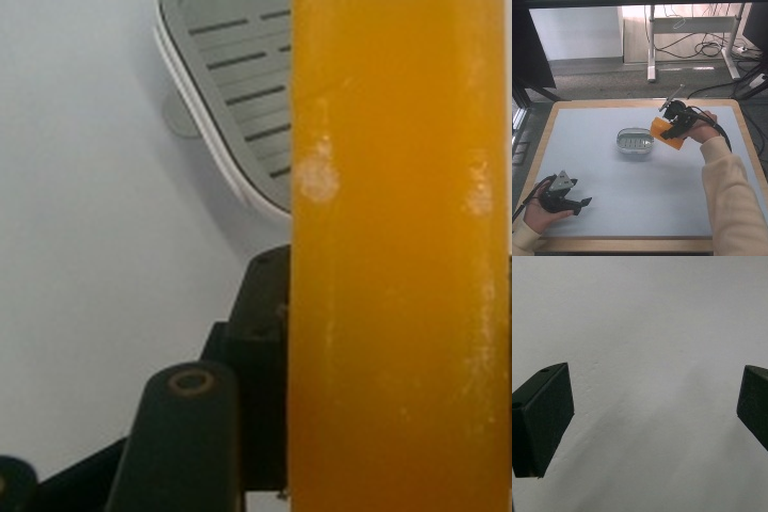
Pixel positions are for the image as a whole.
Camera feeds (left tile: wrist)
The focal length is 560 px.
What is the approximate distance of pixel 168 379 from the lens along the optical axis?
3.00 inches

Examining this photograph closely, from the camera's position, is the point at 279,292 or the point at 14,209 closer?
the point at 279,292

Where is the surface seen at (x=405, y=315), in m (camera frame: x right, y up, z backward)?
(0.020, -0.008, -0.072)

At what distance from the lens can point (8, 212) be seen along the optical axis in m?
0.25

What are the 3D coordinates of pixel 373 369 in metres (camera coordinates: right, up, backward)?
(0.016, -0.015, -0.072)

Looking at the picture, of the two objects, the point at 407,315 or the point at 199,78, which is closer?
the point at 407,315

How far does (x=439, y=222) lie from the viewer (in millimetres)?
72

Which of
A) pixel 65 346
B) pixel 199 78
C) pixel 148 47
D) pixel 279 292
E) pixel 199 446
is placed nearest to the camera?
pixel 199 446

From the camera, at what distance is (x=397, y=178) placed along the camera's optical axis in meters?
0.07

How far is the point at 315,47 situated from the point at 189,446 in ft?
0.18

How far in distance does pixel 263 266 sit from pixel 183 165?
151 millimetres

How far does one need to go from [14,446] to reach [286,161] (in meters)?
0.15

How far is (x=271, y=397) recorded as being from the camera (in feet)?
0.26

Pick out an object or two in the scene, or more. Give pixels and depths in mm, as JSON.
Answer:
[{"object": "soap bar", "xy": [400, 273], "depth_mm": 72}, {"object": "soap dish", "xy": [228, 78], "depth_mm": 211}]

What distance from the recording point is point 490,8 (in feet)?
0.24

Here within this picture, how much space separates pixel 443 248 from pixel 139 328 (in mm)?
182

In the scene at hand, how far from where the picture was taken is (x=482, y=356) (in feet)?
0.23

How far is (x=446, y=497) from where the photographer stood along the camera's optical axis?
0.07 m
